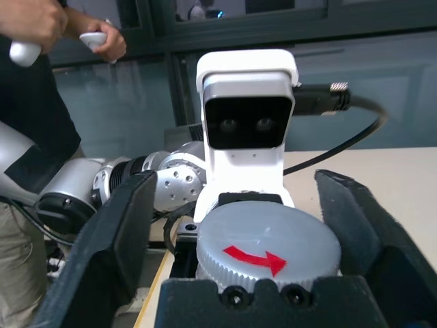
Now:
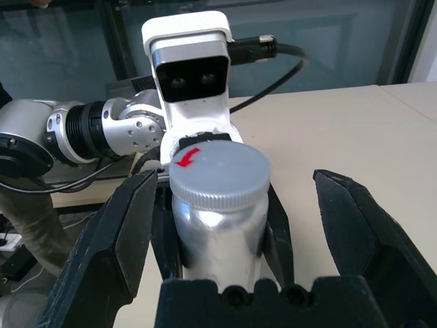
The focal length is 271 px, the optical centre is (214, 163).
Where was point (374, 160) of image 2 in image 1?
out of view
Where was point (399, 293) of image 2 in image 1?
on the gripper
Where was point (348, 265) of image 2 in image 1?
on the gripper
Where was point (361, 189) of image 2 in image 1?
on the gripper
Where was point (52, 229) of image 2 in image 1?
hidden
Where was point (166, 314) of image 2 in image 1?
on the gripper
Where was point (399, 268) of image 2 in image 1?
on the gripper
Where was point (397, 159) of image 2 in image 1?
out of view
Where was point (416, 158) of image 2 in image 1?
out of view
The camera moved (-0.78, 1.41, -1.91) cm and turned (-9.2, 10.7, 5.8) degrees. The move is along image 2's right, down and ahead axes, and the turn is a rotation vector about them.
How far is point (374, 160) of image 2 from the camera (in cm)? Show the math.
Match in image 1: out of view, so can't triangulate
Depth ≈ 43.3 cm
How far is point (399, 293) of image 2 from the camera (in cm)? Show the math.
Match in image 1: it moves with the camera, so can't triangulate
Depth ≈ 7.2 cm
